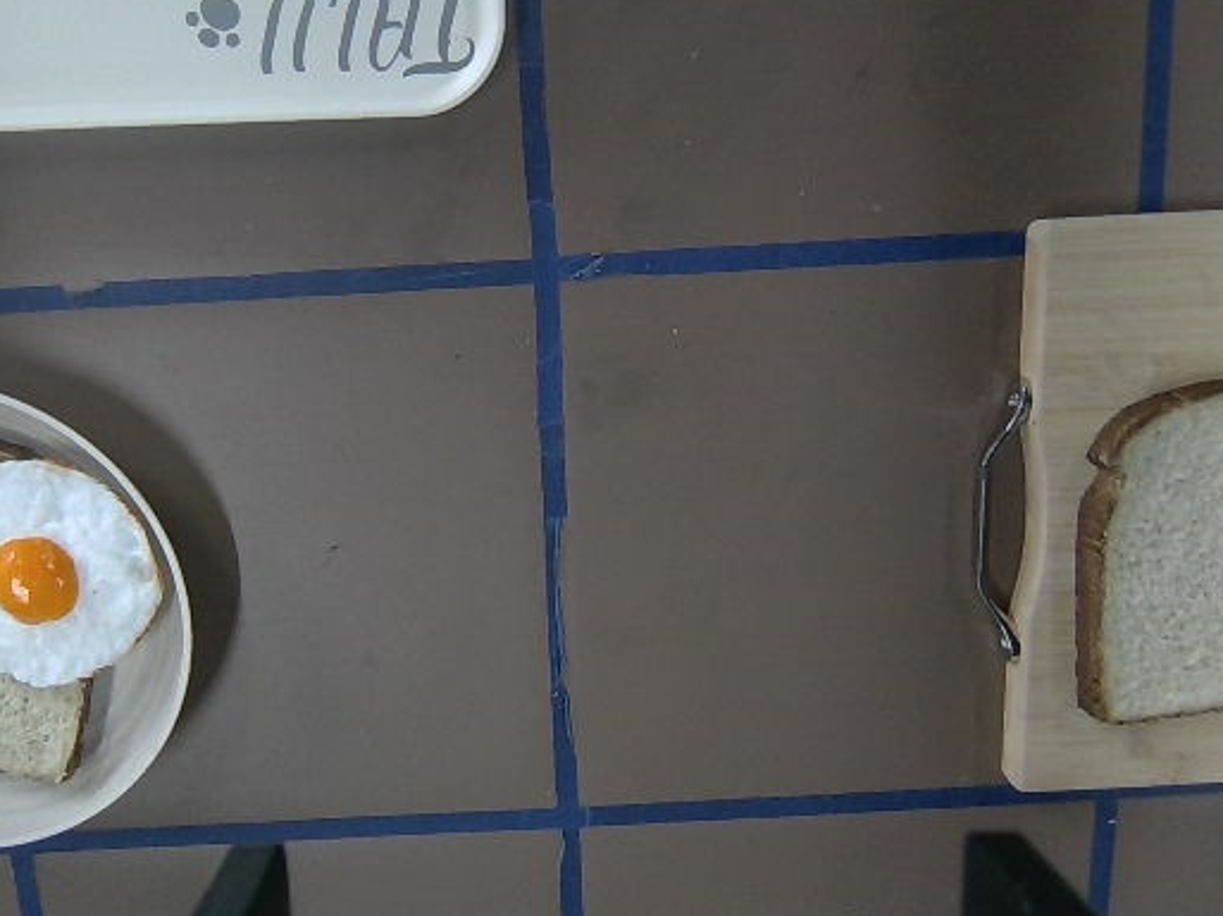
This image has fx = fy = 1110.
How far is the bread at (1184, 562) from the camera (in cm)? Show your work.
True size ~ 13.7 cm
Edges: (1184, 387), (1184, 714)
Size in the image = 714 - 387 = 327 px
Depth = focal length * true size / size in the image = 1110 * 13.7 / 327 = 46.5 cm
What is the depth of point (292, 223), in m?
0.429
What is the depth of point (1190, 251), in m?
0.416
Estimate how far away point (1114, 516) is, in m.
0.428
